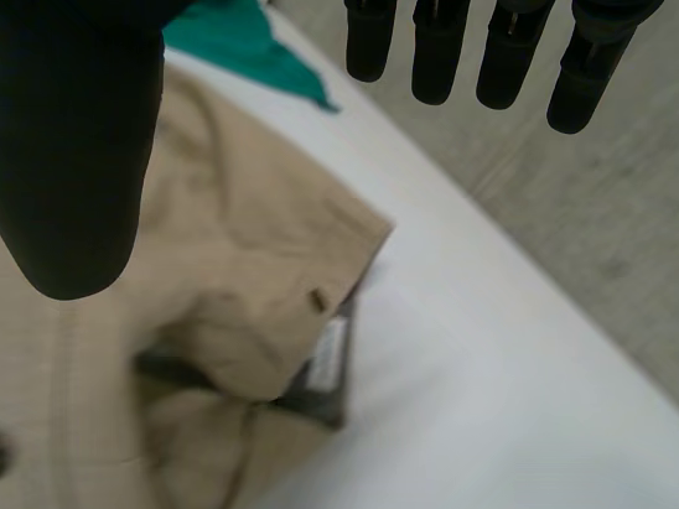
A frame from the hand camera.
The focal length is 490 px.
farthest of the spot at [372, 393] and the spot at [150, 313]	the spot at [372, 393]
nearer item, the spot at [420, 390] vs the spot at [4, 432]	the spot at [4, 432]
the spot at [522, 182] depth from viewpoint	67.5 cm
